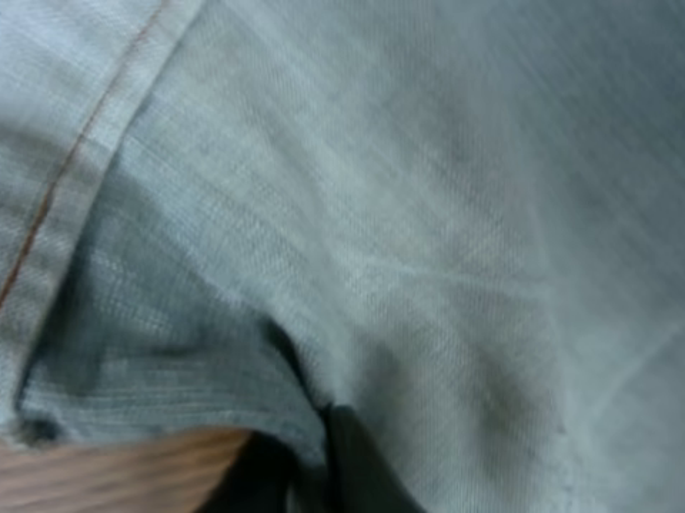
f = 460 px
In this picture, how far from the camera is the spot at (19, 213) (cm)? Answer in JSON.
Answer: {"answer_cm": 7.8}
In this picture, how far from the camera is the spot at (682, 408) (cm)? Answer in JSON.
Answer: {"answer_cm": 12.1}
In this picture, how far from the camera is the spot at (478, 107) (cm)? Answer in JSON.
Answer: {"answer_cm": 10.0}
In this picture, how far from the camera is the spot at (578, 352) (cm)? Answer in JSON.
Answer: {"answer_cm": 11.5}
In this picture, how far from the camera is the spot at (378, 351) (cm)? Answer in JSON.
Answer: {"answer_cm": 10.3}
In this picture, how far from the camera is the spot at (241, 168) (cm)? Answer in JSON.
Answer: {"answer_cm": 8.9}
